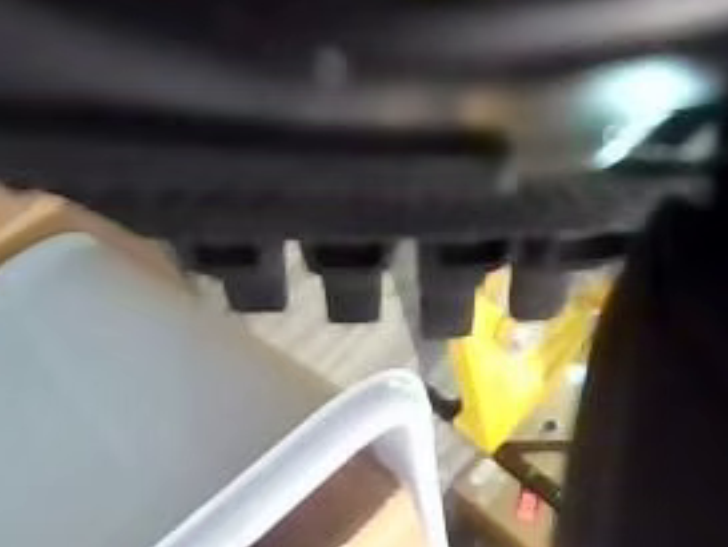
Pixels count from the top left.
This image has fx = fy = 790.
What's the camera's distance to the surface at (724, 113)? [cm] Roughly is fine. 5
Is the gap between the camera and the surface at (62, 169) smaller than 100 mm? yes
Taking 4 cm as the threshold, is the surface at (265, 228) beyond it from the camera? yes
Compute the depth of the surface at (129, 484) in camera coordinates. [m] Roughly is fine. 0.41
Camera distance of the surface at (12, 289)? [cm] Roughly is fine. 53
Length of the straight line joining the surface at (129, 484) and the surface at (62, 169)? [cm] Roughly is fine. 38
